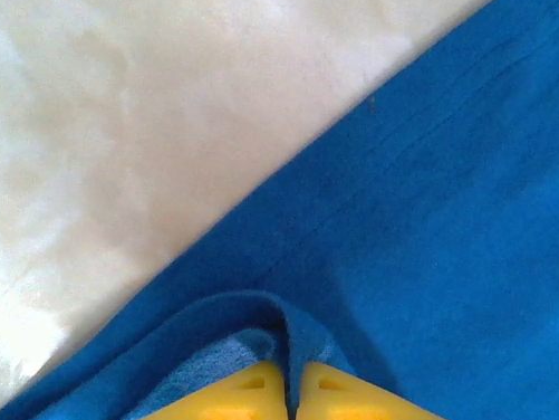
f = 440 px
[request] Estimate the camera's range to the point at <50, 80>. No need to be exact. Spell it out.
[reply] nine centimetres
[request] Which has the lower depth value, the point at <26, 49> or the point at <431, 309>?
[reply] the point at <26, 49>
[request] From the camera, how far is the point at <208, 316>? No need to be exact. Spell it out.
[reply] ten centimetres
